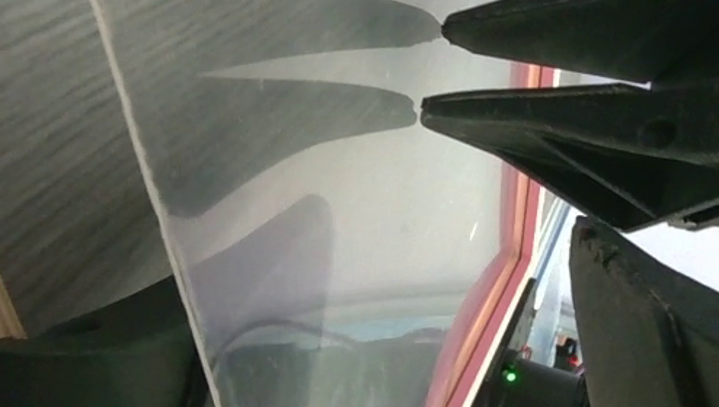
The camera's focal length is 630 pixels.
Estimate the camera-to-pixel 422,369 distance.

31 cm

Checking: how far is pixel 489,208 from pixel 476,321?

7 cm

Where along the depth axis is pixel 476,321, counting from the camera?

38 cm

